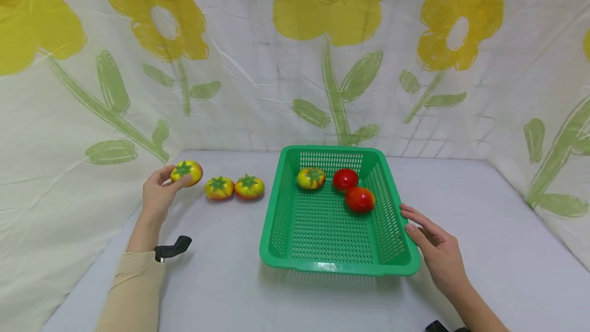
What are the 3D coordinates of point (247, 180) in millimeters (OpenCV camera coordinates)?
(-128, 41, 547)

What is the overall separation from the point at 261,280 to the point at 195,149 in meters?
0.516

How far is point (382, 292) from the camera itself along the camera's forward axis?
407 millimetres

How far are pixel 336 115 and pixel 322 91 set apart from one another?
8.7cm

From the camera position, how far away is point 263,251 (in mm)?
365

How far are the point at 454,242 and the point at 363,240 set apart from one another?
0.571ft

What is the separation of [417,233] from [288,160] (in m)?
0.341

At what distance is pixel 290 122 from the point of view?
0.630m

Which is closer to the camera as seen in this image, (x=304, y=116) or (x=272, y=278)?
(x=272, y=278)

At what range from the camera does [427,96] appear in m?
0.542

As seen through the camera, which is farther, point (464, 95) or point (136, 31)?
point (464, 95)

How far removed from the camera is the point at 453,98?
1.759ft

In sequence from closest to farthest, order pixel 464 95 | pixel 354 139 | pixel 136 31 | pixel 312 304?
pixel 312 304 → pixel 136 31 → pixel 464 95 → pixel 354 139

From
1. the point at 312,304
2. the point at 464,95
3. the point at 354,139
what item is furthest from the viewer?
the point at 354,139

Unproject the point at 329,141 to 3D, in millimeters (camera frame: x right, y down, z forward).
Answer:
(96, -87, 679)

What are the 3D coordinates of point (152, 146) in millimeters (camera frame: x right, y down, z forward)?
(-399, -59, 598)

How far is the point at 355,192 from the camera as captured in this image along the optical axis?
1.690 ft

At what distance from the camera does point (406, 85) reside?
53.1 centimetres

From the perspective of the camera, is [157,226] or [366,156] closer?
[157,226]

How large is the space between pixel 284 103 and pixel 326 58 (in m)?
0.159

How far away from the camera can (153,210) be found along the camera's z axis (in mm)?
422

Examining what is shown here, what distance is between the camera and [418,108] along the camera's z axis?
0.571 m

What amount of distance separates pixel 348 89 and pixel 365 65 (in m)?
0.068
